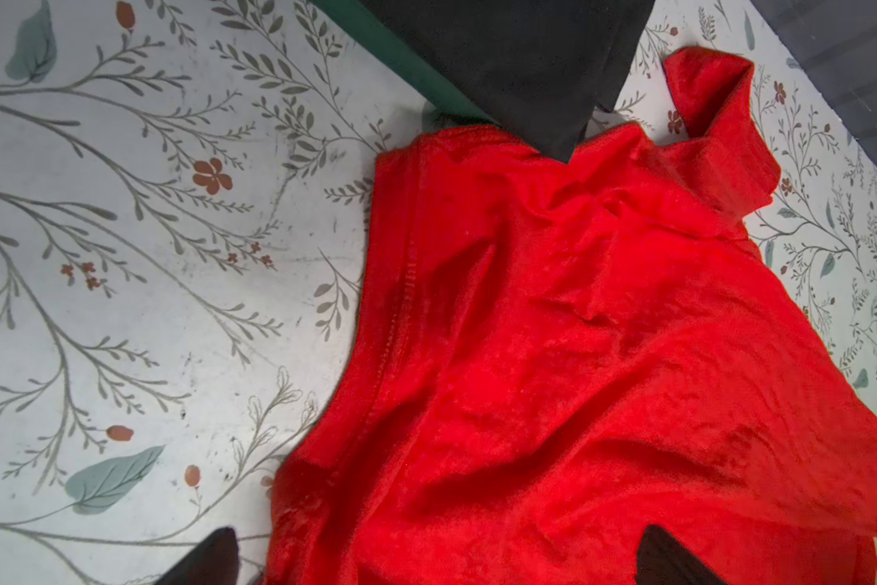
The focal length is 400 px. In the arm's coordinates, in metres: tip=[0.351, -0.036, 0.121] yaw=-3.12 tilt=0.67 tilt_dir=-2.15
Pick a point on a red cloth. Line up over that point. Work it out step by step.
Red cloth: pixel (592, 380)
Going straight down, the gripper lands at: (342, 453)
Offset right in the image ~ 0.151 m
Offset up in the image ~ 0.026 m
Image right, in the arm's axes = (cos(yaw), sin(yaw)) = (cos(-3.12), sin(-3.12)) = (-1.000, -0.022)
Image up, in the arm's axes = (-sin(yaw), cos(yaw)) = (0.022, -1.000)
Move = offset right * image right + offset up * image up = 0.151 * (-1.000, -0.022) + 0.026 * (0.022, -1.000) = (-0.150, -0.029) m
Goal = tip + move = (0.351, -0.036) + (-0.150, -0.029) = (0.201, -0.065) m
Distance to move = sqrt((-0.150)**2 + (-0.029)**2) = 0.153 m
Already lined up (within 0.02 m)? 0.153 >= 0.02, so no
